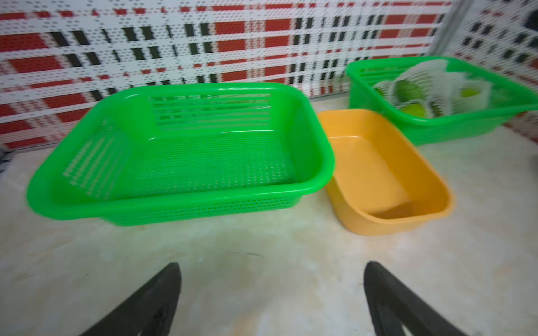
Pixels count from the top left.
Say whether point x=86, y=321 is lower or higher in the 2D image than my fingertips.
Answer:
lower
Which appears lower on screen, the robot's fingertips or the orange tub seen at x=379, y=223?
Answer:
the robot's fingertips
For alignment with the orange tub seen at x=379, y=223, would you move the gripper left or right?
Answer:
right
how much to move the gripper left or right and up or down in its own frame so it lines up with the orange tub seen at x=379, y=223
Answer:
right 0.138 metres; down 0.084 metres
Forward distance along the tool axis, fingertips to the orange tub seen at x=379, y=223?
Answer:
0.123 metres
